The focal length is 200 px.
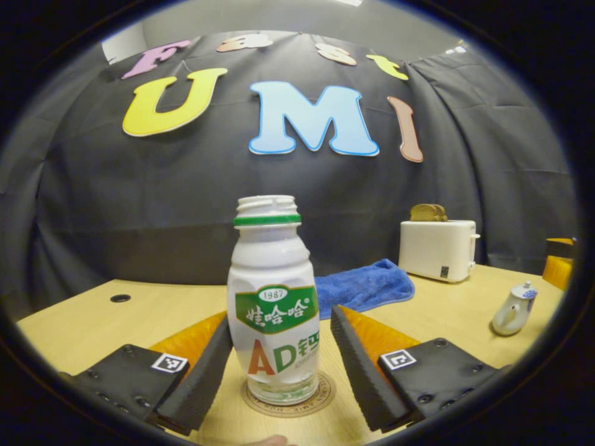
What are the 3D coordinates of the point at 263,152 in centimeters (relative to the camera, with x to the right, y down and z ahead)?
(-8.9, -21.7, 50.9)

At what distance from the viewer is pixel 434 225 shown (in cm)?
38.6

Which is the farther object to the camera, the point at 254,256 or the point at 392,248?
the point at 392,248

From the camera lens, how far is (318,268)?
0.550 m

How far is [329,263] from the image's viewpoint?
1.825ft

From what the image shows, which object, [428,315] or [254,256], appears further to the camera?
[428,315]

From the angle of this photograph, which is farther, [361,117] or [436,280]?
[361,117]

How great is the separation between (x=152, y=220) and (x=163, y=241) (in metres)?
0.078

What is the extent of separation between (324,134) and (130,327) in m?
0.697

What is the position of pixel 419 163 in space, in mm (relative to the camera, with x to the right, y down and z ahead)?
(468, -255, 627)

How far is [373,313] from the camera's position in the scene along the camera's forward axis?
11.93 inches

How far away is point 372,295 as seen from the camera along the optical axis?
1.137 ft

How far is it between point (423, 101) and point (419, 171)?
1.739 ft

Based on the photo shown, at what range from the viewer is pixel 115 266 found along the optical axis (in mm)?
436

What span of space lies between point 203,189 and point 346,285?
0.436 meters

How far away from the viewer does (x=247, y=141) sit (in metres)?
0.502

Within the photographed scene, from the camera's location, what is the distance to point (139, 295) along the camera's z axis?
0.330 meters
